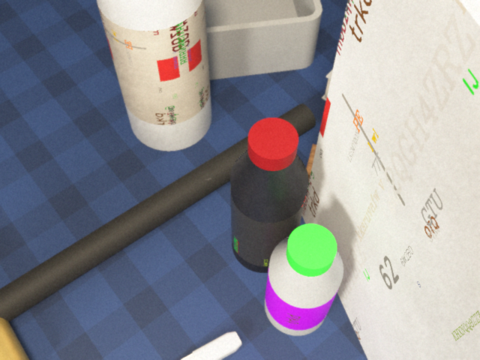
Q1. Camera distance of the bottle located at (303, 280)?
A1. Estimated at 363 mm.

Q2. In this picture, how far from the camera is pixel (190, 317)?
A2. Its depth is about 448 mm.

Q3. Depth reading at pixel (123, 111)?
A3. Its depth is about 546 mm.

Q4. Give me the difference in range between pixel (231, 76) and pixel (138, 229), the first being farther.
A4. I'd say 104 mm.

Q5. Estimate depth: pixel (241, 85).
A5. About 562 mm from the camera.

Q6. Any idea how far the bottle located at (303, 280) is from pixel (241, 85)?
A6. About 255 mm, straight-line.

